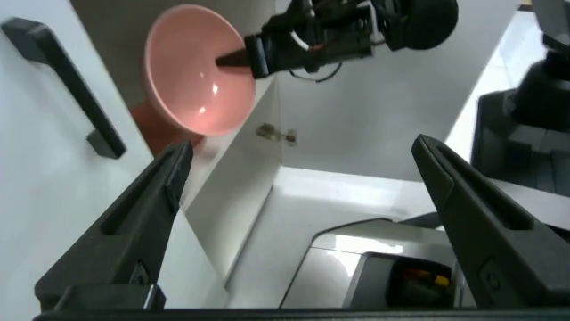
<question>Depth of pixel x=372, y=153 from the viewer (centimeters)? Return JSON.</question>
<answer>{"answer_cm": 72.4}</answer>
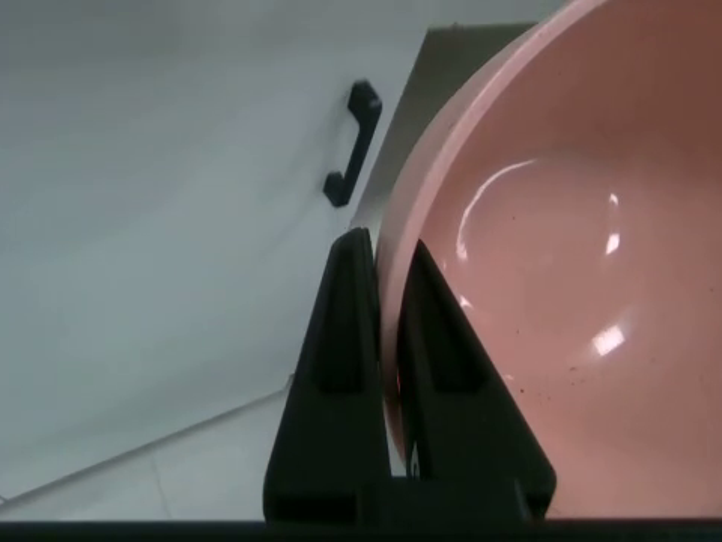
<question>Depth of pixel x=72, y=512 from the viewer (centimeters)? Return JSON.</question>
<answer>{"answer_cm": 68.9}</answer>
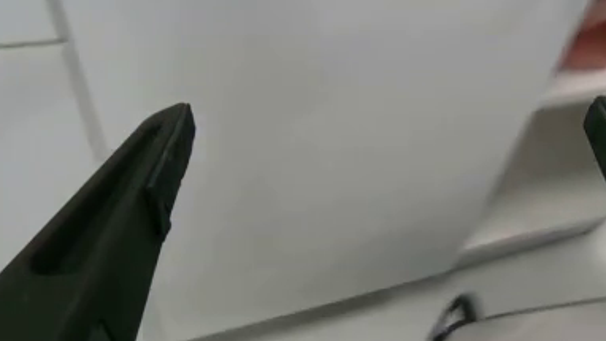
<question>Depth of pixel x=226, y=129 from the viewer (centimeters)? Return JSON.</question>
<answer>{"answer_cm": 38.8}</answer>
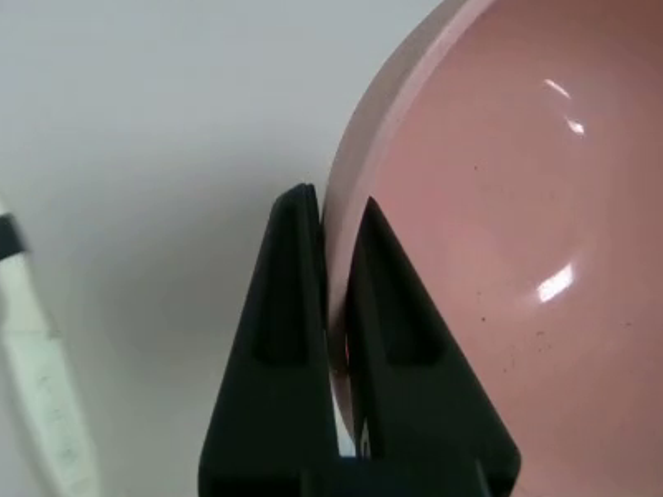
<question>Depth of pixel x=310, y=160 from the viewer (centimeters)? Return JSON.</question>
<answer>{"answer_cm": 42.6}</answer>
